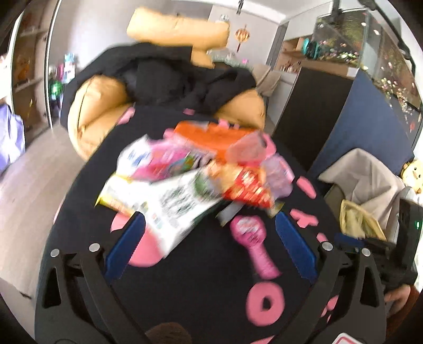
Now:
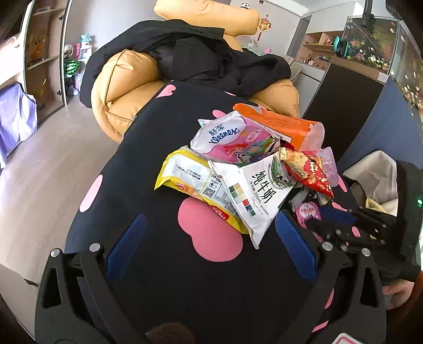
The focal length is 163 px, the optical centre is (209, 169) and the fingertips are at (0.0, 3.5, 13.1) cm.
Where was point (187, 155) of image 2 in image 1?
[119, 177]
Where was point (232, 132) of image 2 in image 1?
[148, 154]
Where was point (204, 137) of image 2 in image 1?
[124, 163]
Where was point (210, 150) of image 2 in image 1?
[134, 171]
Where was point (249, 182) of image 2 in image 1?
[159, 199]
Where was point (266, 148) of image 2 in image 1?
[193, 164]
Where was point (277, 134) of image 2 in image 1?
[204, 149]
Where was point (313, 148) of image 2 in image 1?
[249, 158]
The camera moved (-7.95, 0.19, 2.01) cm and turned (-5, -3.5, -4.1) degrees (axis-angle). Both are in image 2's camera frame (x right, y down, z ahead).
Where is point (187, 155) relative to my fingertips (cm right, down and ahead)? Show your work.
In image 1: (119, 177)
Lens distortion: too large to triangulate
Estimated depth ≈ 16.8 cm
Right of the camera = (x - centre x) · depth / focal length = (187 - 209) · 16.8 / 163 = -2.3 cm
Down from the camera = (y - centre y) · depth / focal length = (155 - 169) · 16.8 / 163 = -1.4 cm
From the fingertips = (right, down, depth) - fingertips = (-2.3, -1.4, 16.8) - (0.0, 3.5, 13.1) = (-2.3, -4.9, 3.7) cm
Between the fingers? no
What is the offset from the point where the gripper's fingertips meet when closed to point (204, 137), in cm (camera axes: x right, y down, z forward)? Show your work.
In image 1: (124, 163)
Lens distortion: too large to triangulate
Estimated depth ≈ 15.1 cm
Right of the camera = (x - centre x) · depth / focal length = (204 - 209) · 15.1 / 163 = -0.5 cm
Down from the camera = (y - centre y) · depth / focal length = (137 - 169) · 15.1 / 163 = -3.0 cm
From the fingertips = (right, down, depth) - fingertips = (-0.5, -3.0, 15.1) - (0.0, 3.5, 13.1) = (-0.5, -6.5, 2.0) cm
Between the fingers? no
